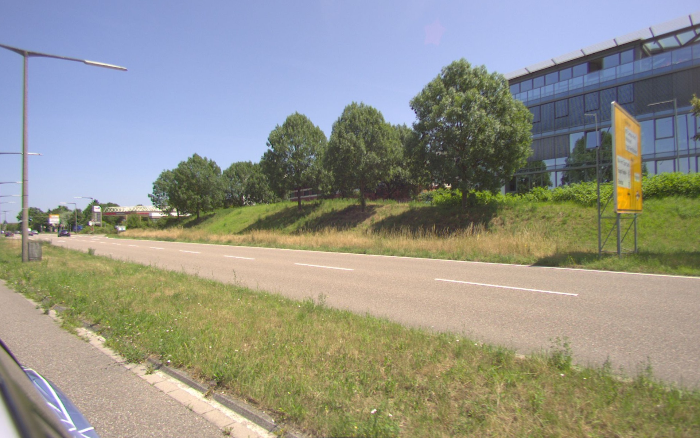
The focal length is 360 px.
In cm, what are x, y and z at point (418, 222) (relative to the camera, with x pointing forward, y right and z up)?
(2662, 539, -32)

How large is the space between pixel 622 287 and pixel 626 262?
3316 millimetres

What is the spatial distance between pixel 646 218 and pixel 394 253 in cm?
1318

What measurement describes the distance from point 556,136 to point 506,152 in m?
17.5

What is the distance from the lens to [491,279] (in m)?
9.04

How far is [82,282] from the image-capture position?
8.76 metres

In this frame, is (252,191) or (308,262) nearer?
(308,262)

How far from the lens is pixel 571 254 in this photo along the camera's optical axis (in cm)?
1225

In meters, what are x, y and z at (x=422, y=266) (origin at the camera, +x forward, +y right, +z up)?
(11.53, 2.48, -1.50)

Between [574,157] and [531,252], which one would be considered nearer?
[531,252]

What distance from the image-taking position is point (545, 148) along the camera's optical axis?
35.7m

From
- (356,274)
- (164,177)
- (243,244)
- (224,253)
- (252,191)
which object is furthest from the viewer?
(164,177)

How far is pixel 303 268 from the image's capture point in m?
12.3

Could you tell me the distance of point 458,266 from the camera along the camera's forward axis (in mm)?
11419

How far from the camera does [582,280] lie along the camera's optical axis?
8313mm

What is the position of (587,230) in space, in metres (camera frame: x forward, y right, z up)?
(18.77, 12.52, -0.66)

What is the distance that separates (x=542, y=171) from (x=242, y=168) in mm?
51901

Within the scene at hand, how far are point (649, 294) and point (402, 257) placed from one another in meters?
8.63

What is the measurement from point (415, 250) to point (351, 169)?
15.2m

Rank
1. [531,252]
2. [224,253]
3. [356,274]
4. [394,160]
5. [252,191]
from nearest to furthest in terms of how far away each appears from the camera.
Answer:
[356,274], [531,252], [224,253], [394,160], [252,191]

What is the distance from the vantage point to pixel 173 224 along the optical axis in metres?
77.0

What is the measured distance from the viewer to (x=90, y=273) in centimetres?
1092

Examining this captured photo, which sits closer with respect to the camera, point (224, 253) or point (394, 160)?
point (224, 253)
